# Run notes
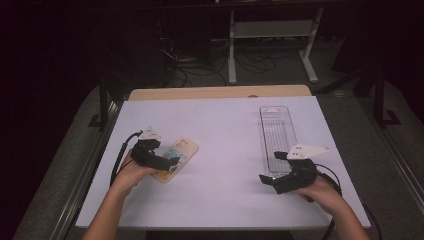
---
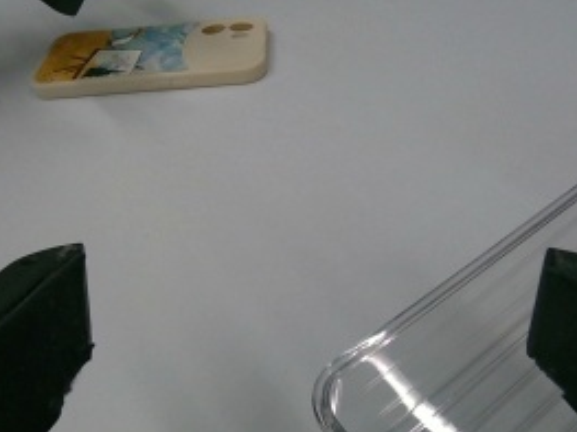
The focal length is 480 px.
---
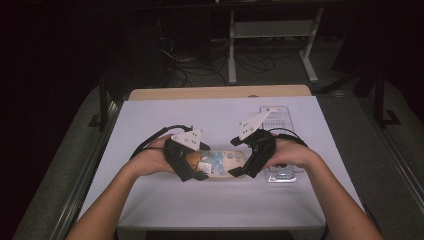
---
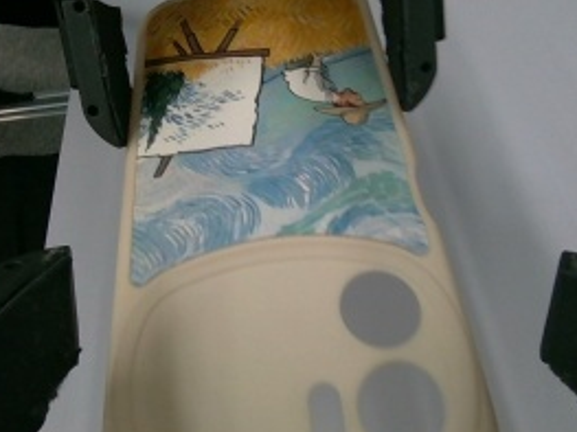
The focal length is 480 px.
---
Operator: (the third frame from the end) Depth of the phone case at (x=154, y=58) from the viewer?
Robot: Estimated at 33.5 cm.
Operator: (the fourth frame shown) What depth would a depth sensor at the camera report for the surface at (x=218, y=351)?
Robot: Looks like 10.6 cm.
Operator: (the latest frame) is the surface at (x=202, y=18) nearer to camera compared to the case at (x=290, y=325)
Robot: no
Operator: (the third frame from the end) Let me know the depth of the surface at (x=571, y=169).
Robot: The surface at (x=571, y=169) sits about 24.3 cm away.
